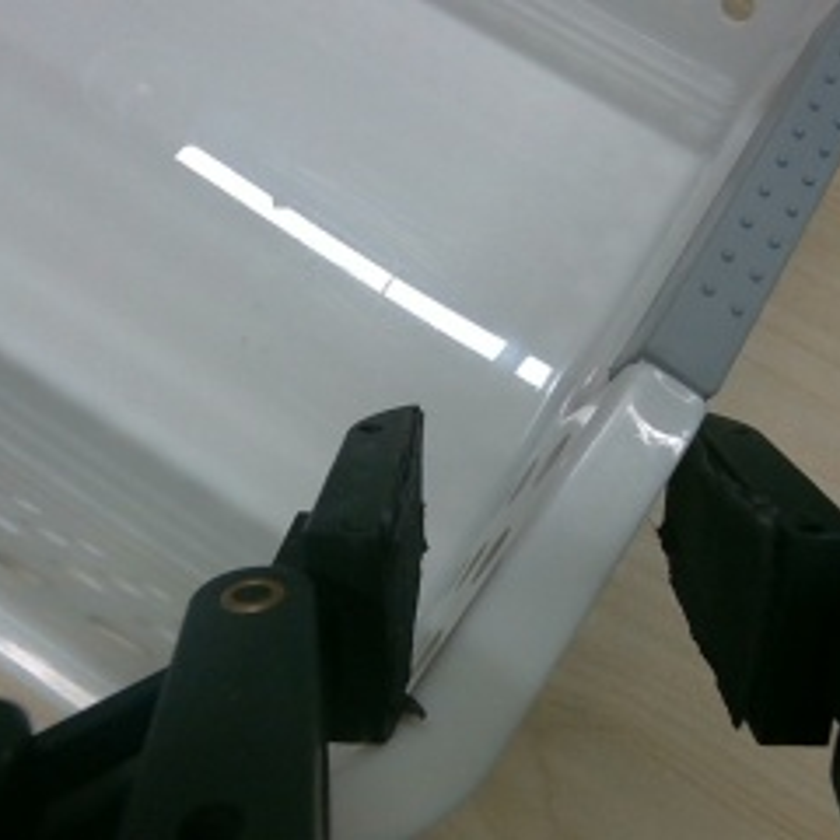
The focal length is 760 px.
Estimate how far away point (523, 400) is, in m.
0.18
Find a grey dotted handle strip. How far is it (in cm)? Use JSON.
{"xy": [789, 194], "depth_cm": 10.6}
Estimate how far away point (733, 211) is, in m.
0.10
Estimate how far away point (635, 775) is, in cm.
15.4
